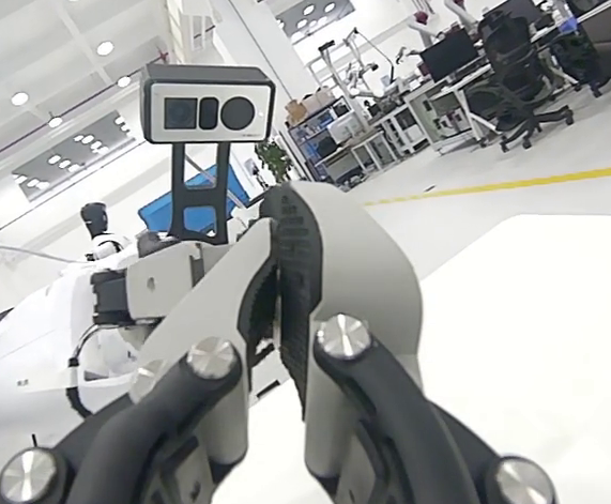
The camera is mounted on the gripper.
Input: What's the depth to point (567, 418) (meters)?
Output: The depth of point (567, 418) is 0.358 m.
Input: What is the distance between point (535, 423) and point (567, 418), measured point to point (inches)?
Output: Point (535, 423) and point (567, 418) are 0.9 in apart.
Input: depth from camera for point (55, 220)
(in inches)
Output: The camera sees point (55, 220) at a depth of 252.5 in.
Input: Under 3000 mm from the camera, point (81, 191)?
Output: no
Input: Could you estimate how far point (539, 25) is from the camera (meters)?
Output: The distance from the camera to point (539, 25) is 4.855 m.
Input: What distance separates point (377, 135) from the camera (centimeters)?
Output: Looking through the camera, point (377, 135) is about 687.6 cm away.
